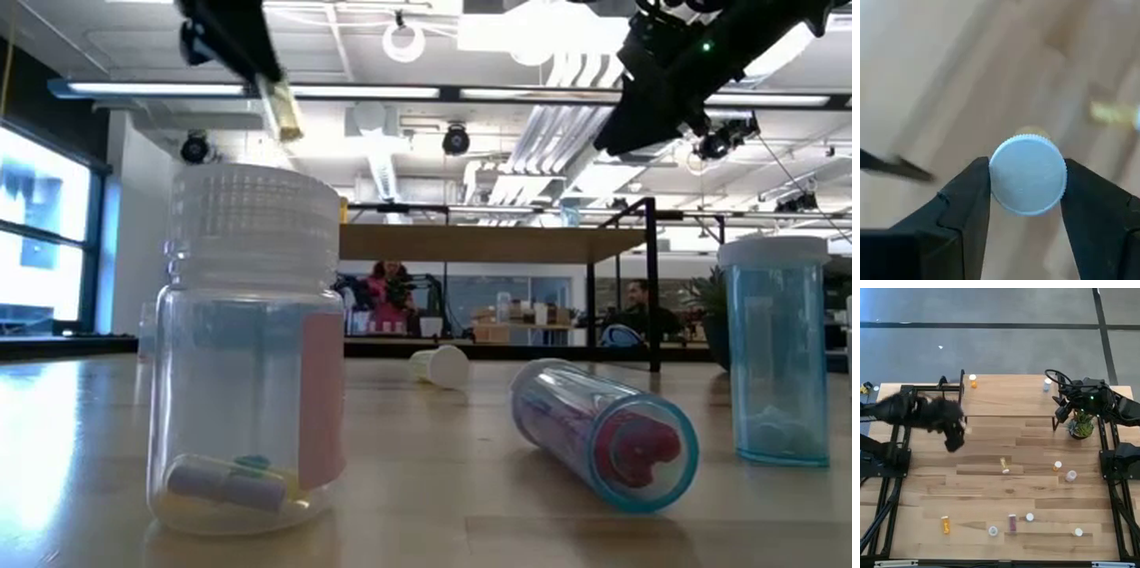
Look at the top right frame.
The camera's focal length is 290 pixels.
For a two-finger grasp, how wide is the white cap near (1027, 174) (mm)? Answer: 26 mm
